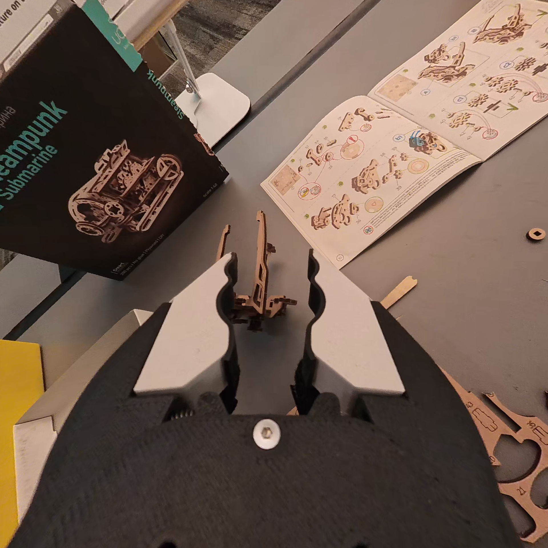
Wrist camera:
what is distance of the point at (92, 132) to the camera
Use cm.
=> 18.4 centimetres
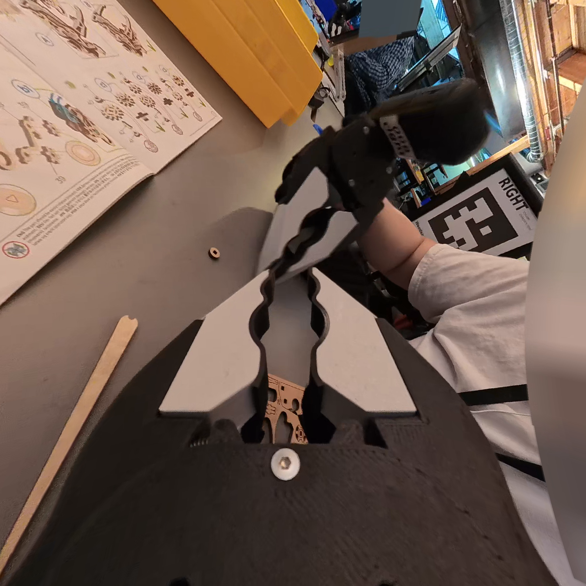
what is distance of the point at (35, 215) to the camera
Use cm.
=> 11.5 centimetres
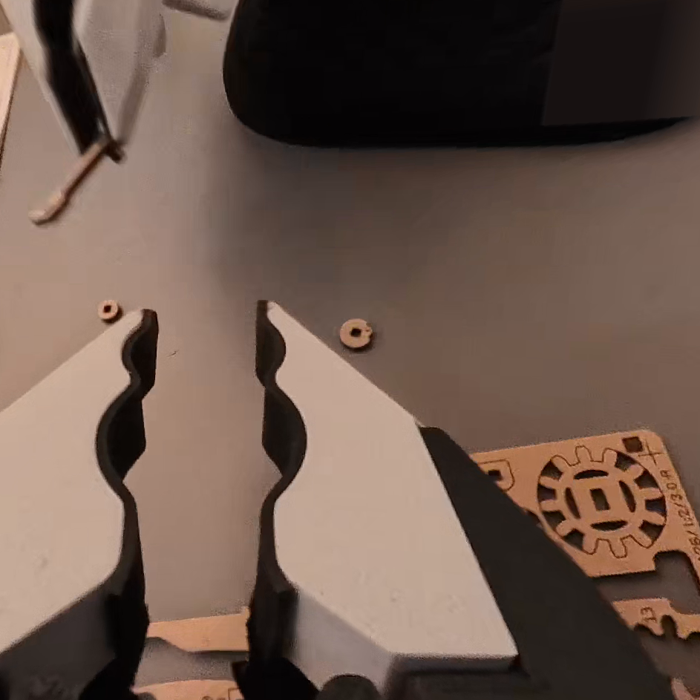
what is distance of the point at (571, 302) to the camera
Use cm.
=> 21.2 centimetres
